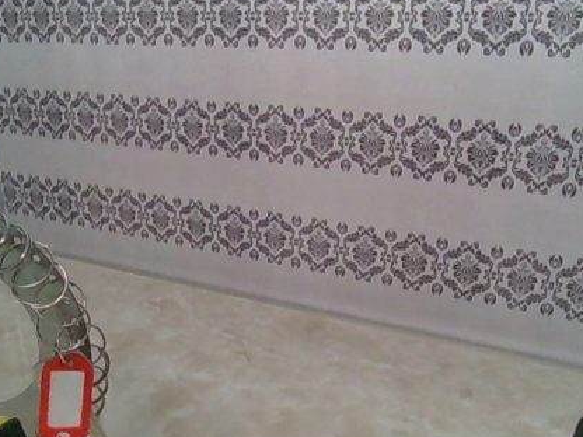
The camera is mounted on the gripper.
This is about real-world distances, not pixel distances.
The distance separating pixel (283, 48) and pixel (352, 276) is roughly 0.281 metres.
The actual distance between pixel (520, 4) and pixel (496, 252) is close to 0.251 metres.
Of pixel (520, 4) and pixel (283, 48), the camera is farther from pixel (283, 48).
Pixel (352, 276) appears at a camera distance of 0.675 metres.
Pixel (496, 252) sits 0.595 metres from the camera.
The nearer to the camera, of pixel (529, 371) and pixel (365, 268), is pixel (529, 371).
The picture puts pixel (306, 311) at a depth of 0.700 metres.
